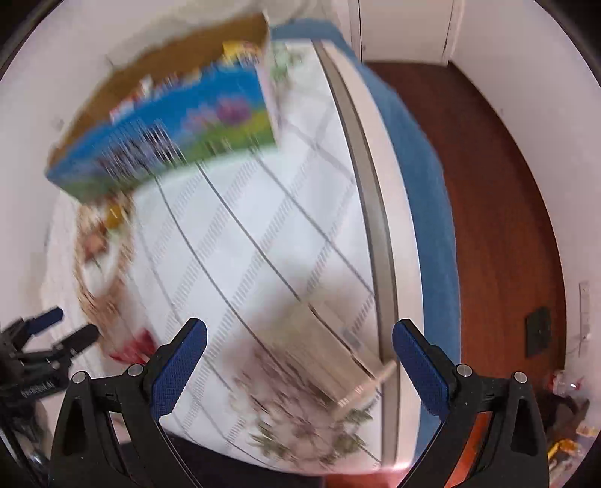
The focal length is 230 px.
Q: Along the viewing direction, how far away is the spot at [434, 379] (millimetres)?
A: 67 mm
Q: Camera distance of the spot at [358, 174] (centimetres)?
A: 21.3 cm
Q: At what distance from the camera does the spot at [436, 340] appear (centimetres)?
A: 19.1 cm
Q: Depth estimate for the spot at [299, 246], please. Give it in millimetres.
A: 218 mm
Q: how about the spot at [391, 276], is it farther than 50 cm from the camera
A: no
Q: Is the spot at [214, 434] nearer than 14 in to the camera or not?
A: yes
